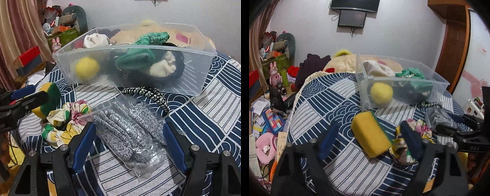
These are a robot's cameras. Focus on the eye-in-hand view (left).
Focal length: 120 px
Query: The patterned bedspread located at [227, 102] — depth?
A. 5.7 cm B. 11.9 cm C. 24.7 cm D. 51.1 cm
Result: B.
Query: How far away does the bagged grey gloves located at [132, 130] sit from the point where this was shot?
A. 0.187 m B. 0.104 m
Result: B.
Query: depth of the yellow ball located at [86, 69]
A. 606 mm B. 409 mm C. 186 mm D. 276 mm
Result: C.
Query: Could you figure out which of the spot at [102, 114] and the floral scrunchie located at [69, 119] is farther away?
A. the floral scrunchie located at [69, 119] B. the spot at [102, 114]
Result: A.
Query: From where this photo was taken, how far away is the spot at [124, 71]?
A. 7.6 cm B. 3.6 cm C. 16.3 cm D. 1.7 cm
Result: C.
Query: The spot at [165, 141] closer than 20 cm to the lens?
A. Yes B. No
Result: A.
